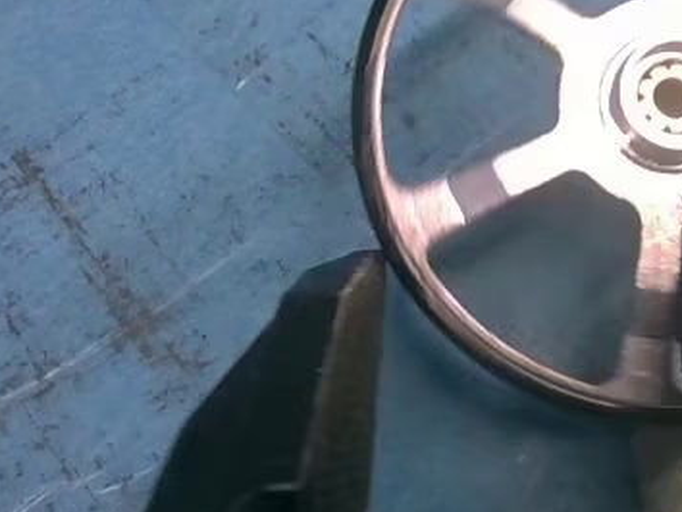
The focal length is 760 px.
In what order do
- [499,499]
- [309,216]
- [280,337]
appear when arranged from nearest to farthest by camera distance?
[280,337]
[499,499]
[309,216]

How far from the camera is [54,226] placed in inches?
5.43

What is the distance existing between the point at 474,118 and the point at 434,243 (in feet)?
0.109

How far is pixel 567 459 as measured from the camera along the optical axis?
0.106 meters

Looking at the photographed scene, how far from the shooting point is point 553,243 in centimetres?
11.5

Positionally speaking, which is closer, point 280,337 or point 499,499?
point 280,337

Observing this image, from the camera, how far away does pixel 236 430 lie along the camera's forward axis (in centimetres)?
7.1

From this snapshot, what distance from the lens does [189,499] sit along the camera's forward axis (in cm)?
6.7

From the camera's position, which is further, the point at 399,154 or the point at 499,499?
the point at 399,154

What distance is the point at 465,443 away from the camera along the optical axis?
110 mm

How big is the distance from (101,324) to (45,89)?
51mm

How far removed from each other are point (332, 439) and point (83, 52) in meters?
0.110

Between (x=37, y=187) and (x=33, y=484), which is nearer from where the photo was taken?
(x=33, y=484)

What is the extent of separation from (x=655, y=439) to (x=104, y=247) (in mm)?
94

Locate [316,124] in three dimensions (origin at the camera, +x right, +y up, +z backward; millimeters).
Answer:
(-4, 24, -136)

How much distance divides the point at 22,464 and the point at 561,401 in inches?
3.20

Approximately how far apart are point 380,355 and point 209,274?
35mm

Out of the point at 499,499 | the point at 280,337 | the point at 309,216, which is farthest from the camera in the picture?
the point at 309,216

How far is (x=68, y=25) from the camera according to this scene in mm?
156

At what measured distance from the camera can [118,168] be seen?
0.461 ft

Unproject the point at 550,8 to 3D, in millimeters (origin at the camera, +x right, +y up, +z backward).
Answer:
(30, 35, -103)

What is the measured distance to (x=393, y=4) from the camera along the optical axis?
0.107 meters

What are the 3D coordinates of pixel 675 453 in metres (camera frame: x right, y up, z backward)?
(0.047, -0.028, -0.102)
